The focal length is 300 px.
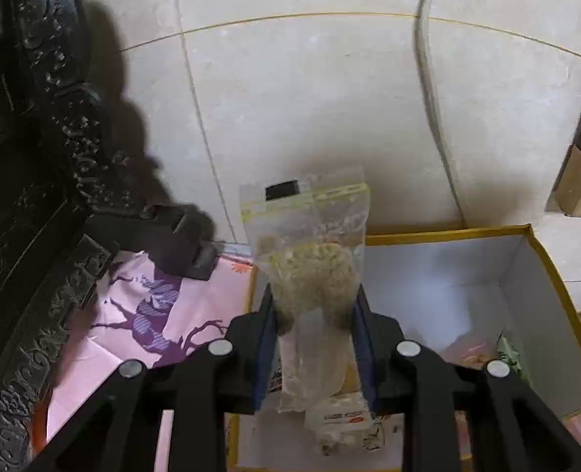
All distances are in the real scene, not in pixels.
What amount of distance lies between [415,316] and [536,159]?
0.829 feet

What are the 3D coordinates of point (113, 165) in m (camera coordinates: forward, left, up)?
(0.316, 0.218, 0.081)

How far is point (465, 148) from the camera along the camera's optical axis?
0.954 feet

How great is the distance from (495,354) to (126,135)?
1.909 ft

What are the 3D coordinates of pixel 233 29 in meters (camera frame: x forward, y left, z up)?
(0.253, 0.062, 0.209)

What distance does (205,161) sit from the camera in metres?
0.387

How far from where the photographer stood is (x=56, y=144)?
11.86 inches

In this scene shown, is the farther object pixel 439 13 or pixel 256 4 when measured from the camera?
pixel 256 4

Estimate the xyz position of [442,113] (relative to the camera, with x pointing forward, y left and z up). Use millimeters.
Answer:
(270, -160, 128)

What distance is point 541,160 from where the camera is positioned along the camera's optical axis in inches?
10.51

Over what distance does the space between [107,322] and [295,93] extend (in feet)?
1.367

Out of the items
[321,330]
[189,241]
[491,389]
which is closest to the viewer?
[491,389]

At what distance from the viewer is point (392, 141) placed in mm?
309

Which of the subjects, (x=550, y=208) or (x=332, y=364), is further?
(x=550, y=208)

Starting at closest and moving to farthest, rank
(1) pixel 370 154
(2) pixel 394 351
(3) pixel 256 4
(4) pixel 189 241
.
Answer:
(2) pixel 394 351, (3) pixel 256 4, (1) pixel 370 154, (4) pixel 189 241

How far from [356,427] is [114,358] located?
1.077ft

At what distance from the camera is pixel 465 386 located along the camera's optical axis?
0.204 feet

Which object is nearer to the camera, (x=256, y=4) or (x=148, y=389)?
(x=148, y=389)

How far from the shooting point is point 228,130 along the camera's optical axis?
344 millimetres

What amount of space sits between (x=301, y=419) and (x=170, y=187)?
0.366m

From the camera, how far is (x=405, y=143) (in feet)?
1.007

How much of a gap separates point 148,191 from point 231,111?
0.728ft

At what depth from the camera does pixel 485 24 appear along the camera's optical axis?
189 mm
